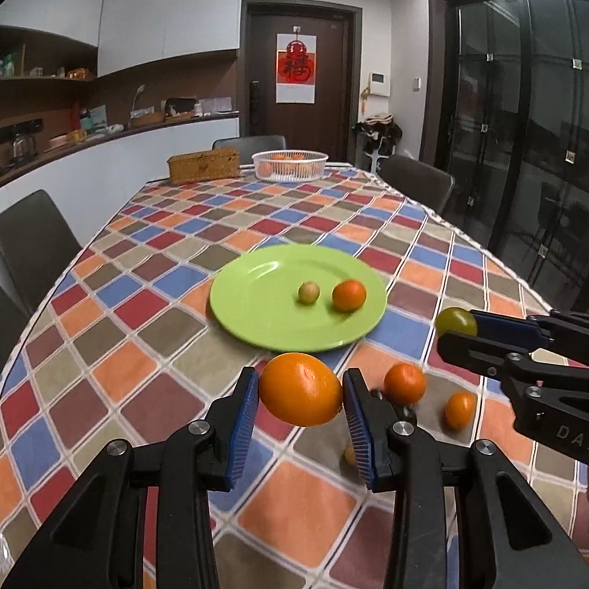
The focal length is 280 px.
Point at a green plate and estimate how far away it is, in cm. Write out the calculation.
Pixel: (253, 297)
Opposite edges: (210, 298), (386, 298)
Span in the image = 386 - 210 = 176 px
True span ≈ 21.6 cm
Depth = focal length · true span / span in the image = 280 · 21.6 / 176 = 34.4 cm
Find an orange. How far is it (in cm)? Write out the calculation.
Pixel: (299, 390)
Opposite edges: (270, 361), (329, 420)
Span in the image = √((329 - 270)² + (420 - 361)²) = 83 px
True span ≈ 3.4 cm
Depth = focal length · true span / span in the image = 280 · 3.4 / 83 = 11.5 cm
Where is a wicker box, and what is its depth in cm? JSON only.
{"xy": [215, 164], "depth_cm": 86.6}
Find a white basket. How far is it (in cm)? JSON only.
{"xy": [292, 166], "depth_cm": 82.9}
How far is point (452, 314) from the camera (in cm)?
14.2
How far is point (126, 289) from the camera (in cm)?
37.8
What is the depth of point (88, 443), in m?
0.186
